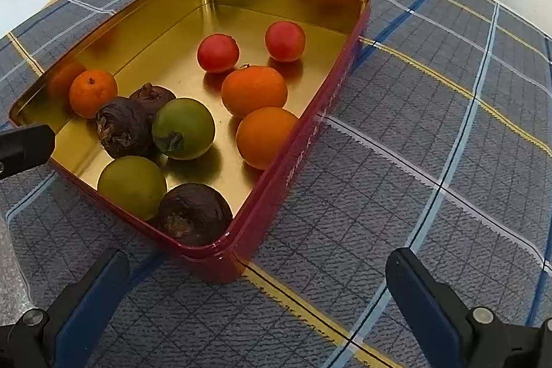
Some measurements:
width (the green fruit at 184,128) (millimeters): 35
